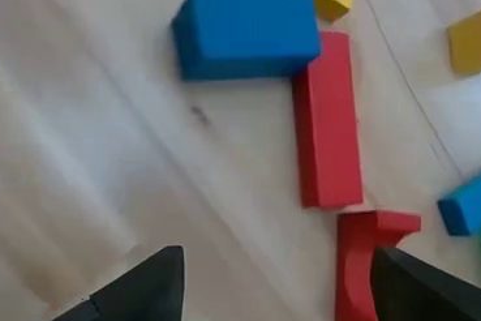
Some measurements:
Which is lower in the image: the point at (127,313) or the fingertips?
the point at (127,313)
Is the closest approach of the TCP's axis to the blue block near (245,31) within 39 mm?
no
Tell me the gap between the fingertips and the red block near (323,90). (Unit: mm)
129 mm
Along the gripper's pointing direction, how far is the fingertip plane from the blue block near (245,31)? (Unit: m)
0.096 m
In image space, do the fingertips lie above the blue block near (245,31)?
no
